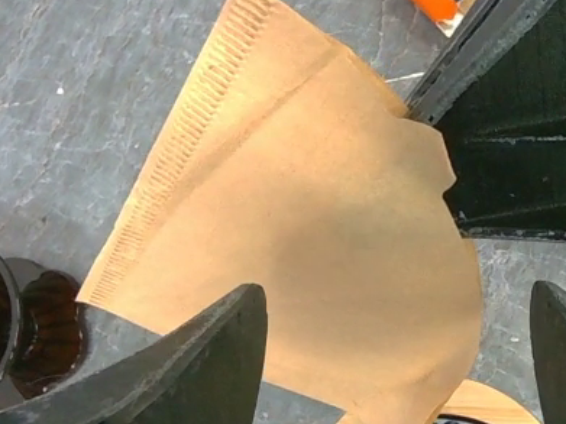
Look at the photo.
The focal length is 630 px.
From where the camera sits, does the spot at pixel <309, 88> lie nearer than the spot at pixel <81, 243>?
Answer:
yes
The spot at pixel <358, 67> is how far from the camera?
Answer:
12.4cm
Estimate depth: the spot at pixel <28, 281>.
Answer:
44.0cm
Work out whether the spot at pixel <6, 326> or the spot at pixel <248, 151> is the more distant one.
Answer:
the spot at pixel <6, 326>
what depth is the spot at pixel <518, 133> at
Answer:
12.1cm
